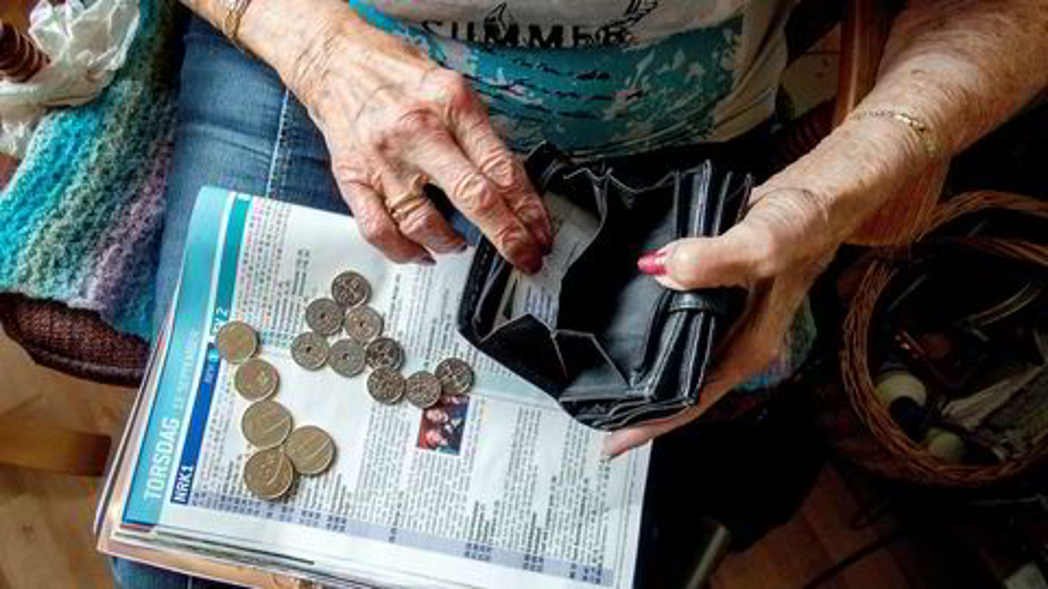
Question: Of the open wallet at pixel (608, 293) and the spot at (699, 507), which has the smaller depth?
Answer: The open wallet at pixel (608, 293), it seems.

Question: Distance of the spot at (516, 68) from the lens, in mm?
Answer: Looks like 801 mm.

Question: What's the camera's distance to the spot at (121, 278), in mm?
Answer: 873 mm.

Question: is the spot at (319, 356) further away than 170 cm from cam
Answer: No

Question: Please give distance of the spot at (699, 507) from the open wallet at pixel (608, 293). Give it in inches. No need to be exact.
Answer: Around 15 in.

